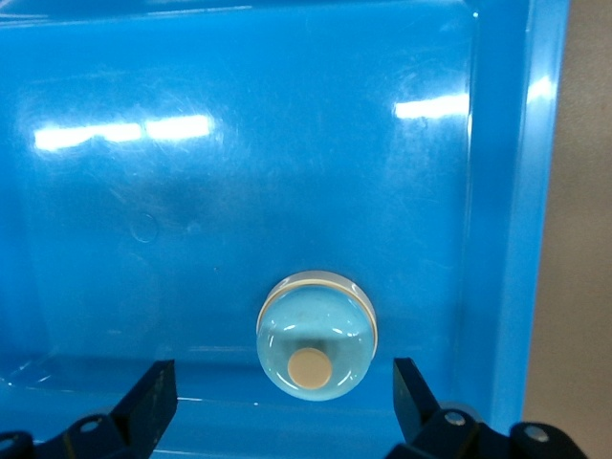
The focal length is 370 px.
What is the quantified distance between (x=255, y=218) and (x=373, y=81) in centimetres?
9.0

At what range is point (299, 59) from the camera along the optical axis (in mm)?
177

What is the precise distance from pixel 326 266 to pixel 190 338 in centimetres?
9.3

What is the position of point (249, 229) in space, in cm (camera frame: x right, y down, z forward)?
(-3.2, -0.1, 19.8)

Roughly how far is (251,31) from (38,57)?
114mm

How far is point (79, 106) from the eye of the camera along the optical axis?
19.4 cm

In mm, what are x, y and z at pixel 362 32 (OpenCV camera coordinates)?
(25, -93, 171)

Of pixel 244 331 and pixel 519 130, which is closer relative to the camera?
pixel 519 130

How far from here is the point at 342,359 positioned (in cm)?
17.0

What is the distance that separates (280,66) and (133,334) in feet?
0.572

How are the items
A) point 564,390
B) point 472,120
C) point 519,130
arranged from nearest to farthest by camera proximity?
1. point 519,130
2. point 472,120
3. point 564,390

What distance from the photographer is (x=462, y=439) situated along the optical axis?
9.5cm

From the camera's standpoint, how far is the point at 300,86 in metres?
0.179

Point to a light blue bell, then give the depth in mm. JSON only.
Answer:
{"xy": [316, 333], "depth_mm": 169}

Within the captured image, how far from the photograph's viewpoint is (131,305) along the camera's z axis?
21.7 cm

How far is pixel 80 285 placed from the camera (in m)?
0.218

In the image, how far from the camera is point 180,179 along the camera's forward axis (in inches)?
7.73

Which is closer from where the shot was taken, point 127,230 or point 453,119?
point 453,119
